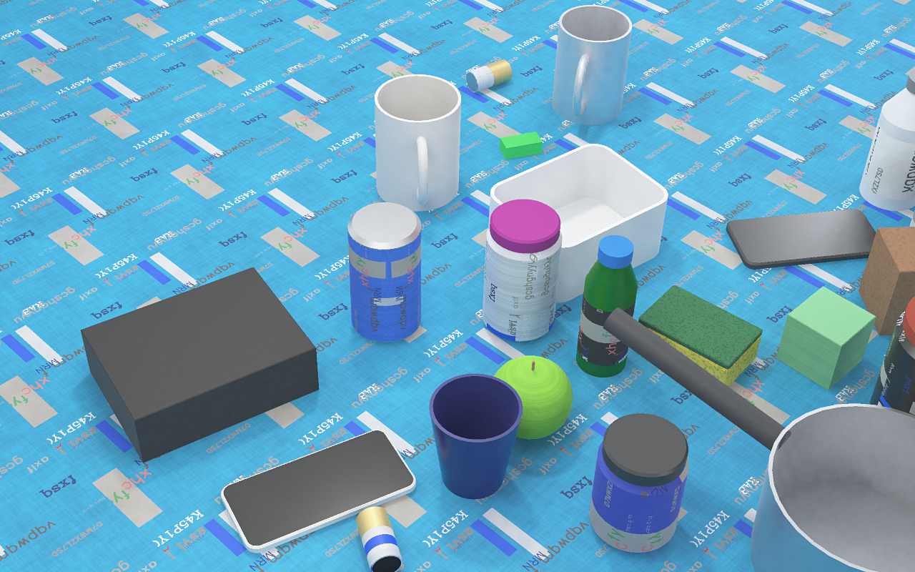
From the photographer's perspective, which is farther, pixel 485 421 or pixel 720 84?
pixel 720 84

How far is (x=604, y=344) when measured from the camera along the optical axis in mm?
1160

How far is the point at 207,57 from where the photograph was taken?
62.35 inches

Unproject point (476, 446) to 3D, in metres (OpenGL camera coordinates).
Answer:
(0.015, -0.126, -1.019)

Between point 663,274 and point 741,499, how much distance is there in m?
0.29

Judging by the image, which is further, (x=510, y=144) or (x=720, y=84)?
(x=720, y=84)

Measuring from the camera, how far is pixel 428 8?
168.6 centimetres

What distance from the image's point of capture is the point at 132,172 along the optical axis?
55.34 inches

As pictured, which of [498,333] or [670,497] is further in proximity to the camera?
[498,333]

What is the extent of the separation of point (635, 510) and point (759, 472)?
0.16 metres

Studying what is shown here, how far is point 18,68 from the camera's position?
155.6 cm

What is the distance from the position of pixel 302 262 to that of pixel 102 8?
1.904ft

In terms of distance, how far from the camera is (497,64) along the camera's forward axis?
5.046ft

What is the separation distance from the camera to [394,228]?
1.15 meters

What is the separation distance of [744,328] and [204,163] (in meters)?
0.61

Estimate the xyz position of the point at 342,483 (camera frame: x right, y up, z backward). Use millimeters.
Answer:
(-96, -165, -1078)

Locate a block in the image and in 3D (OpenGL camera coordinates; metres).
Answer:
(520, 145), at (0.070, 0.156, -1.434)

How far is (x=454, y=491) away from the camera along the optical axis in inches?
42.46
